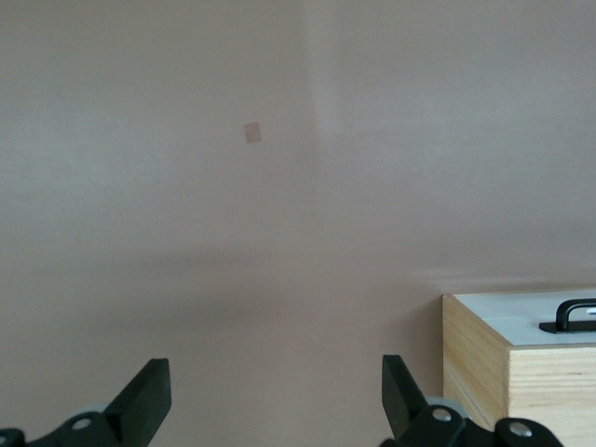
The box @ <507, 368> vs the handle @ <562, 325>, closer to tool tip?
box
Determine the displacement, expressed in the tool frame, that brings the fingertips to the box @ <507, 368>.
right 22.9 cm, down 10.5 cm and forward 20.7 cm
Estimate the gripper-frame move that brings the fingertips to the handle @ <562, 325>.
right 31.1 cm, down 7.2 cm and forward 24.3 cm
